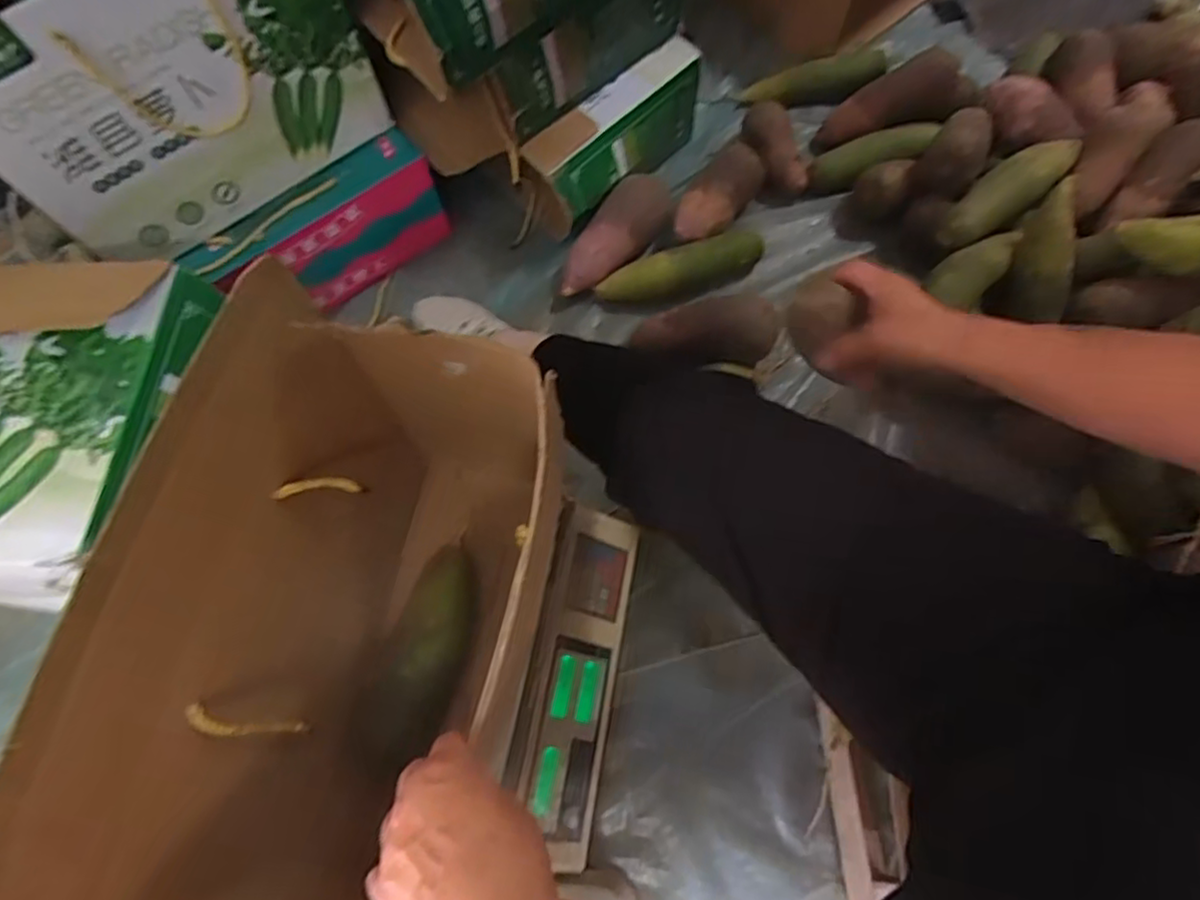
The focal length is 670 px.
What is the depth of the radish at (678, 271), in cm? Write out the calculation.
Edges: (595, 296), (764, 246)
True size ≈ 21.9 cm
Apparent size = sqrt((764 - 595)^2 + (296 - 246)^2) = 176 px
Depth = focal length * true size / apparent size = 670 * 21.9 / 176 = 83.4 cm
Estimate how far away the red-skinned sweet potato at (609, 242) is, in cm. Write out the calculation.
Edges: (659, 177), (566, 296)
True size ≈ 19.3 cm
Apparent size = sqrt((659 - 566)^2 + (296 - 177)^2) = 151 px
Depth = focal length * true size / apparent size = 670 * 19.3 / 151 = 85.6 cm
